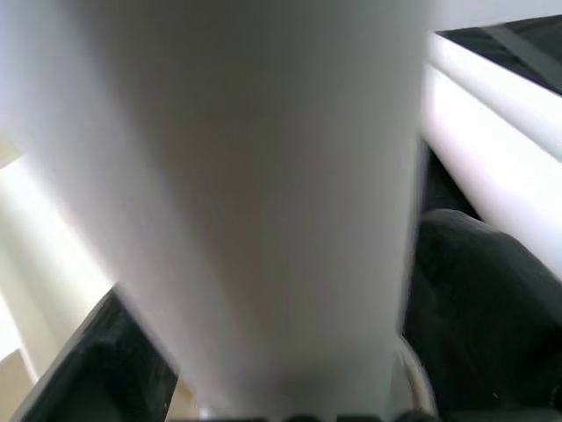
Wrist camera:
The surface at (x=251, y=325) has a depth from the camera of 0.062 metres.
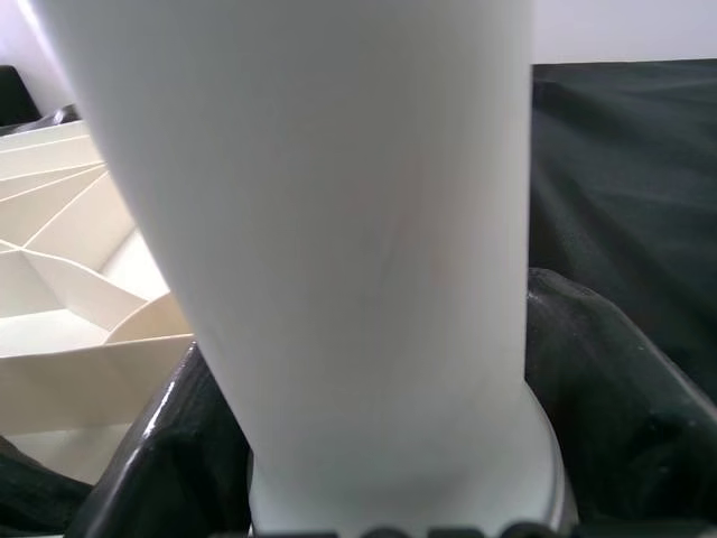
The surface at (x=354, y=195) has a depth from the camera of 0.048 metres.
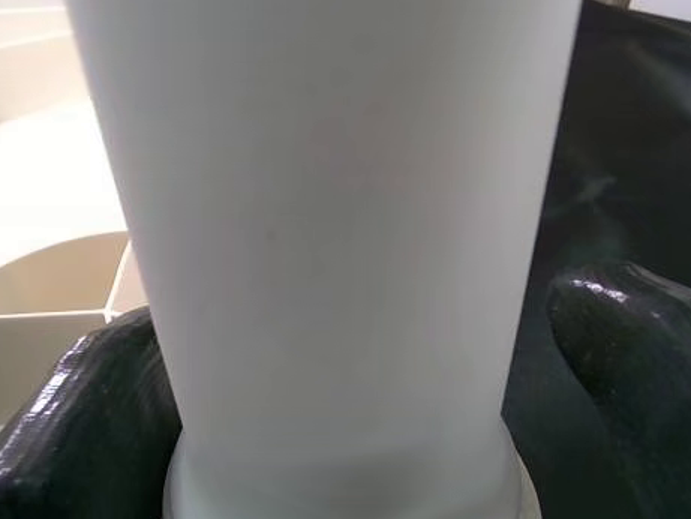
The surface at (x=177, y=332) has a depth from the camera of 0.060 metres.
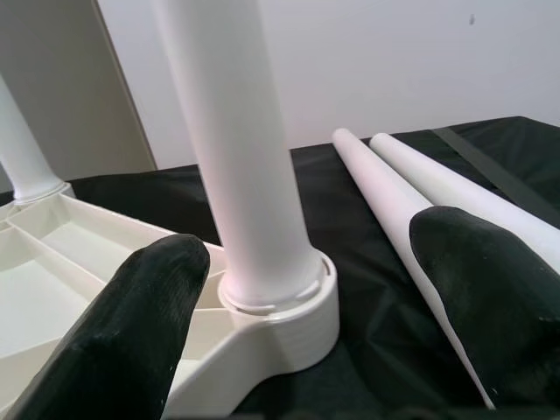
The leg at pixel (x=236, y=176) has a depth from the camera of 0.141 metres.
